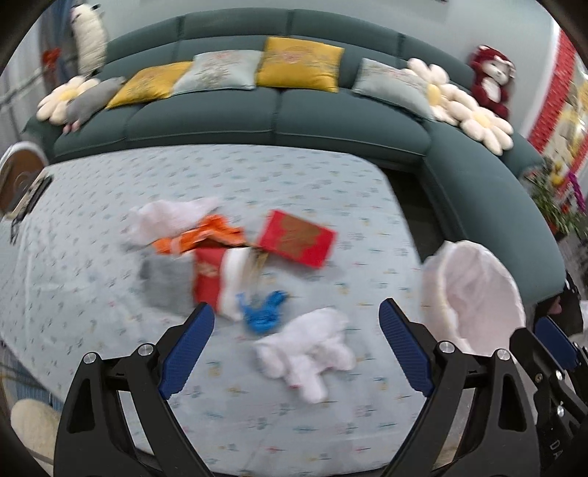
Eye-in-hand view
Using the wrist camera's axes, express the position of the light blue patterned cloth located at (x=294, y=184) relative to the red box located at (x=298, y=242) as left/right, up/down and forward/back distances.
A: left: 0.5 cm, then down: 10.6 cm, then forward: 12.4 cm B: left: 0.5 cm, then up: 10.6 cm, then forward: 12.4 cm
B

To place the crumpled white tissue located at (x=309, y=349) at the white bag located at (x=165, y=217), which direction across the image would it travel, left or right?
A: left B: right
A

If the robot picked up the blue scrap located at (x=262, y=312) and carried it over to the white bag located at (x=165, y=217), would it move up or down in the image?
A: down B: up
B

